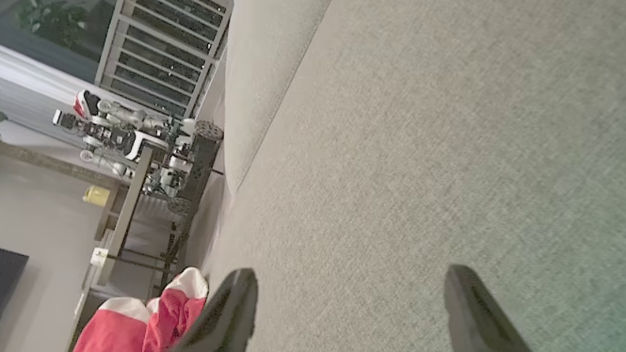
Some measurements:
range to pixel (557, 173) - 14.4 centimeters
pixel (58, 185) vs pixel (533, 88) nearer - pixel (533, 88)
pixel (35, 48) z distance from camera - 379.0 centimeters
